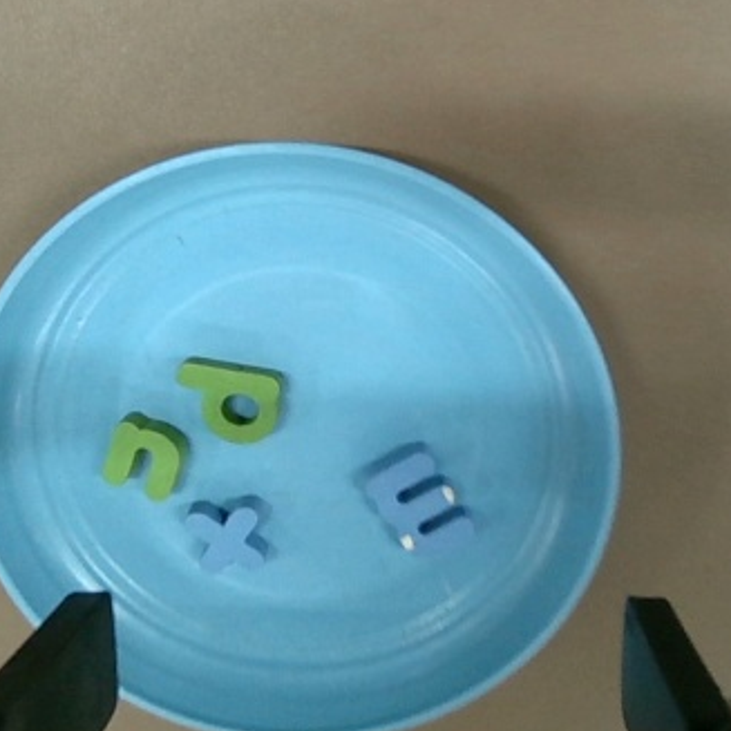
Q1. Estimate the straight-line distance from the gripper tips to the blue plate seen at (374, 253).
A1. 0.131m in a straight line.

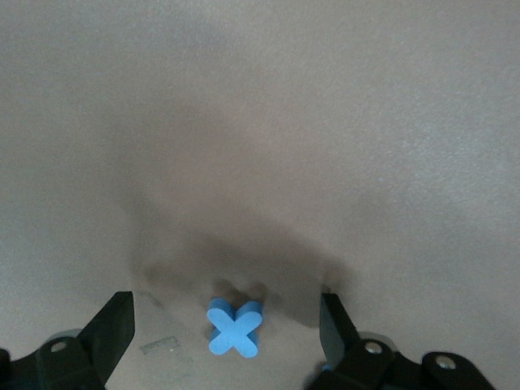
Q2. Estimate the straight-line distance from the gripper tips to the blue x-shaped letter seen at (234, 328).
A2. 0.021m in a straight line.

